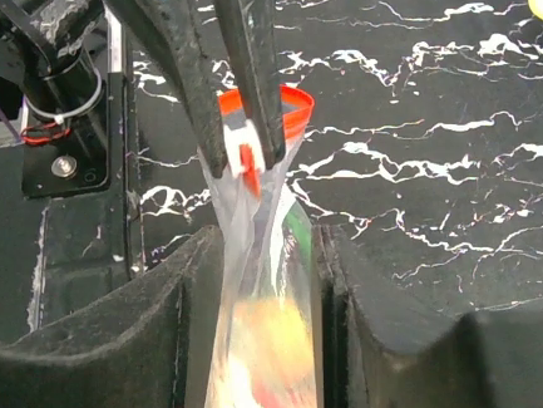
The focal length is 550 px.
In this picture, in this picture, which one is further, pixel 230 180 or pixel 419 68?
pixel 419 68

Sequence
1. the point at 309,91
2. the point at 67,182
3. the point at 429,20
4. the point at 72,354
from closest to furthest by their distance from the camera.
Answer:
the point at 72,354
the point at 67,182
the point at 309,91
the point at 429,20

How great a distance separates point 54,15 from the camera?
1.217ft

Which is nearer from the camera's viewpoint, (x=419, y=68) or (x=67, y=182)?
(x=67, y=182)

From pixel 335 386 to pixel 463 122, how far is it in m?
0.41

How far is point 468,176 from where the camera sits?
449 millimetres

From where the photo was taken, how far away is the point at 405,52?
1.686ft

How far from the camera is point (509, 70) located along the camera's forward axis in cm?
50.2

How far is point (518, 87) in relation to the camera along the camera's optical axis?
1.614 ft

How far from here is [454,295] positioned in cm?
40.1

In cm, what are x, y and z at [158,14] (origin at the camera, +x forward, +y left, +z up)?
(12.5, 2.6, 4.4)

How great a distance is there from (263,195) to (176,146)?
0.33 metres

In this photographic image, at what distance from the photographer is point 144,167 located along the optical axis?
458 mm

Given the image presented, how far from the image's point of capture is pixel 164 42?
134mm

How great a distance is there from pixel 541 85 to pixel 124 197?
38.9 cm

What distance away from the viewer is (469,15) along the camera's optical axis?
536 mm

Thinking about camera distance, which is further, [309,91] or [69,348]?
[309,91]

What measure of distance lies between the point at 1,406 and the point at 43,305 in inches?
15.20

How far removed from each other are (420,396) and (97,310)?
56 millimetres

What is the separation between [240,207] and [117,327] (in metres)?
0.07

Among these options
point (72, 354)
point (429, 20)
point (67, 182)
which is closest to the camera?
point (72, 354)

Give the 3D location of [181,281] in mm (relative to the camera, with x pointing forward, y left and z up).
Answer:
(113, 18, -16)

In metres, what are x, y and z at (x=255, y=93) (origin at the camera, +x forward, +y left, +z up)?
(0.137, 0.004, 0.028)
